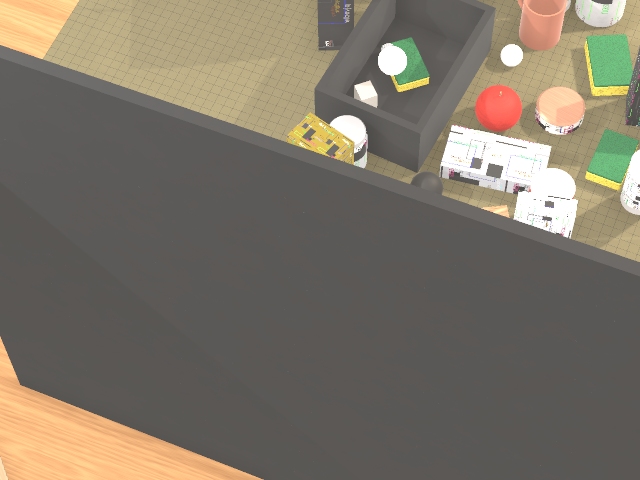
Question: Give me the range from the camera to the sponge at x=412, y=69.
Answer: approx. 9 ft

Question: Less than 15 ft from the camera: is that where the bulb at x=392, y=59 is? Write 1 for yes and 0 for no.
Answer: 1

Question: Please report the distance between the lens and the can at x=559, y=110.
Answer: approx. 9 ft

Question: Give me the range from the camera to pixel x=596, y=66.
Answer: approx. 9 ft

Question: If I drew a straight line from the bulb at x=392, y=59 to pixel x=193, y=415, how long would it be?
Answer: approx. 3 ft

Question: distance from camera to pixel x=494, y=136?
Answer: approx. 9 ft

Question: how far apart the sponge at x=412, y=69 and the can at x=559, y=110
Answer: approx. 1 ft

